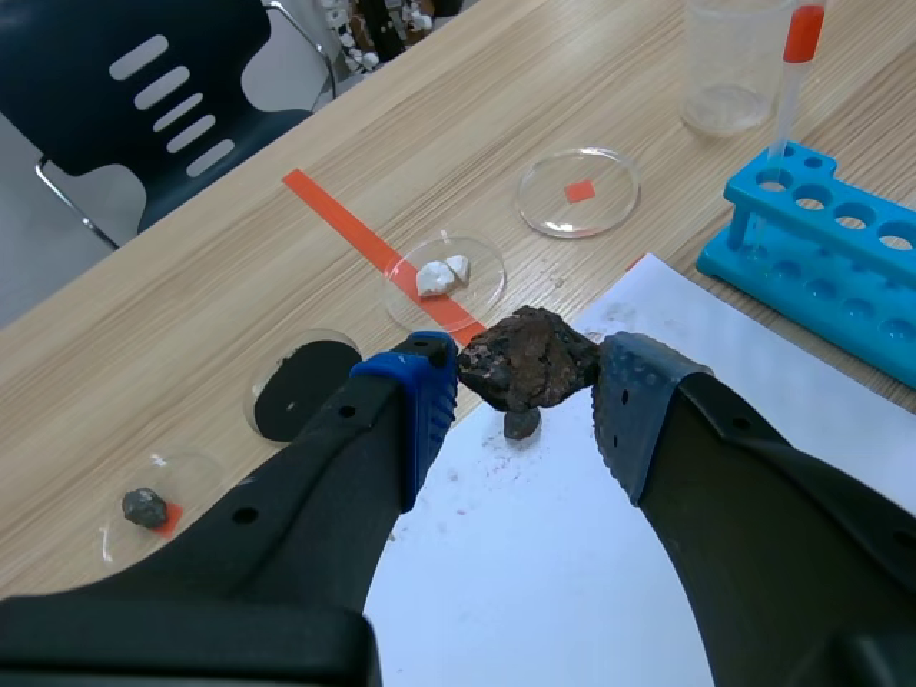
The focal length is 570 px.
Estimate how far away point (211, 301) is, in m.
0.471
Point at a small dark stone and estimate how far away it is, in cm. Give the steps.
Location: (145, 507)
Endpoints: (122, 508), (166, 508)
Size in pixels = 166 - 122 = 44 px
Physical size ≈ 2.7 cm
Distance = focal length × physical size / size in pixels = 570 × 2.7 / 44 = 35.0 cm
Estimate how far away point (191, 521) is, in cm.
36.2
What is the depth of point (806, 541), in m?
0.077
